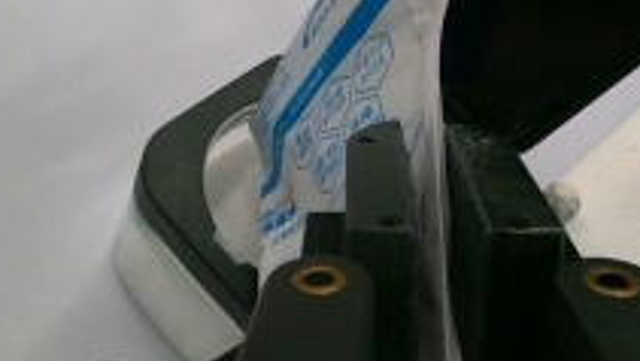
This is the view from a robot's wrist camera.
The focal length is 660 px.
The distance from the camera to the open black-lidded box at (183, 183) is 17.4 cm.
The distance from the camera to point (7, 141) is 24.5 cm.
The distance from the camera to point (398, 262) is 8.1 cm.
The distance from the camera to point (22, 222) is 23.5 cm.
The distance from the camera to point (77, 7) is 27.7 cm.
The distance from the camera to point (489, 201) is 8.4 cm.
